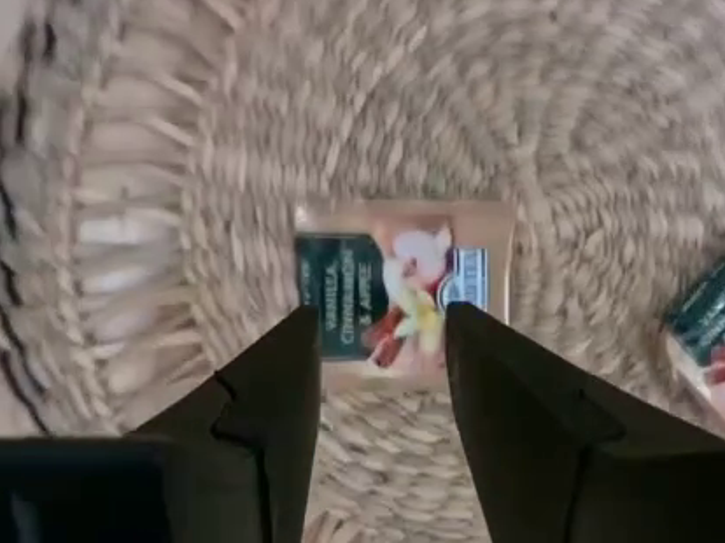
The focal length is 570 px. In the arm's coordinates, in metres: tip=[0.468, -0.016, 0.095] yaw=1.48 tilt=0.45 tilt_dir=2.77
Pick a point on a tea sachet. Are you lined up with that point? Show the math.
Tea sachet: at (398, 284)
Where the gripper would land: (335, 312)
Offset right in the image ~ 0.021 m
Offset up in the image ~ 0.010 m
Image right, in the arm's axes = (cos(yaw), sin(yaw)) = (cos(1.48), sin(1.48)) = (0.091, 0.996)
Image up, in the arm's axes = (-sin(yaw), cos(yaw)) = (-0.996, 0.091)
Move = offset right * image right + offset up * image up = 0.021 * (0.091, 0.996) + 0.010 * (-0.996, 0.091) = (-0.008, 0.022) m
New position = tip + move = (0.468, -0.016) + (-0.008, 0.022) = (0.460, 0.006) m
Length of the move = sqrt((-0.008)**2 + 0.022**2) = 0.023 m
Lined up (within 0.02 m)? 0.023 >= 0.02, so no
